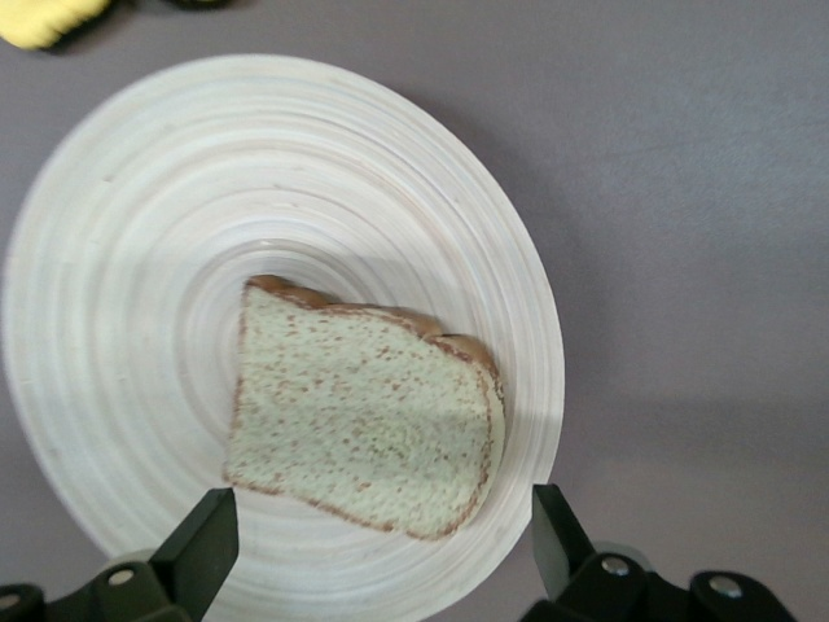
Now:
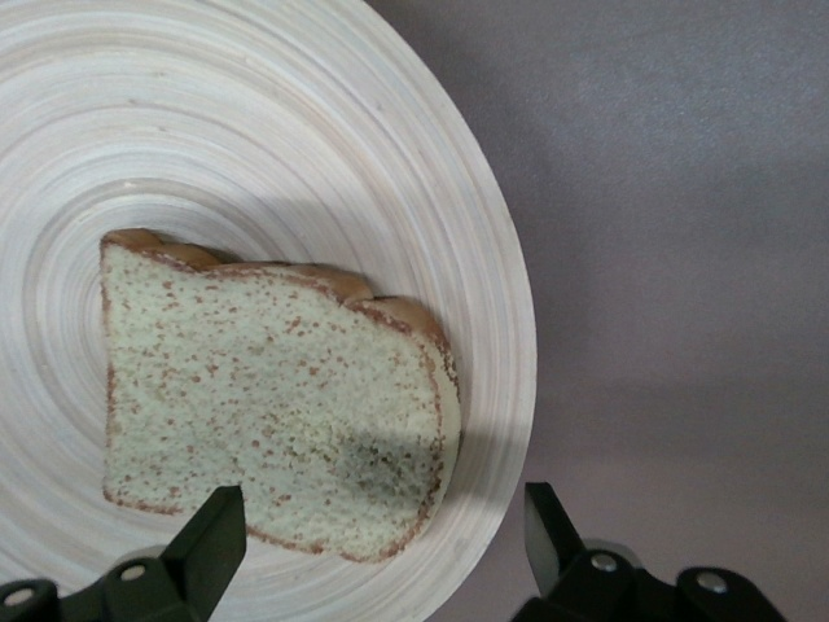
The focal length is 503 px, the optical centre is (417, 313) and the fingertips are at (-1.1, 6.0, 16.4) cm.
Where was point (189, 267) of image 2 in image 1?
[309, 305]
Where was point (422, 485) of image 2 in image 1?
[474, 478]
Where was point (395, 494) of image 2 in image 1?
[453, 485]
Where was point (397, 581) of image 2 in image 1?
[448, 560]
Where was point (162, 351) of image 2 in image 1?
[281, 367]
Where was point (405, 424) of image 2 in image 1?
[463, 430]
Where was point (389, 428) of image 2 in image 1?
[450, 433]
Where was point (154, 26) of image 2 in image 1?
[300, 138]
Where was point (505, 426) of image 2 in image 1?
[540, 434]
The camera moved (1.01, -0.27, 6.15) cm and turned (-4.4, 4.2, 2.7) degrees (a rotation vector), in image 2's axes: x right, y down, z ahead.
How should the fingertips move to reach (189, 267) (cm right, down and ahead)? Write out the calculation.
Match in image 1: (309, 305)
Lens distortion: small
Without the rotation = (309, 305) rotated by (4.4, -4.2, -2.7) degrees = (268, 272)
Shift in x = 268 − 189 = 79 px
Pixels from centre = 268 − 417 = -149 px
Depth = (focal length × move right − pixels from centre × move ahead) / shift = (503 × 1.01 − (-149) × 6.15) / 79 = (508.03 − (-916.35)) / 79 = 1424.38 / 79 = 18.0 cm
Right of the camera = (x − centre x) × depth / focal length = (189 − 417) × 18.0 / 503 = -8.2 cm
Down from the camera = (y − centre y) × depth / focal length = (267 − 313) × 18.0 / 503 = -1.6 cm
Offset = (right, down, depth) − fingertips = (-8.2, -1.6, 18.0) − (-1.1, 6.0, 16.4) = (-7.1, -7.6, 1.6) cm
Between the fingers? no
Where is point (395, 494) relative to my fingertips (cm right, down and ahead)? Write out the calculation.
Match in image 1: (453, 485)
Lens distortion: small
Without the rotation = (453, 485) rotated by (4.4, -4.2, -2.7) degrees = (423, 441)
Shift in y = 441 − 494 = -53 px
Pixels from centre = 441 − 313 = 128 px
Depth = (focal length × move down − pixels from centre × move ahead) / shift = (503 × (-0.27) − 128 × 6.15) / (-53) = (-135.81 − 787.2) / (-53) = -923.01 / (-53) = 17.4 cm
Right of the camera = (x − centre x) × depth / focal length = (395 − 417) × 17.4 / 503 = -0.8 cm
Down from the camera = (y − centre y) × depth / focal length = (494 − 313) × 17.4 / 503 = 6.3 cm
Offset = (right, down, depth) − fingertips = (-0.8, 6.3, 17.4) − (-1.1, 6.0, 16.4) = (0.3, 0.3, 1.0) cm
Between the fingers? maybe
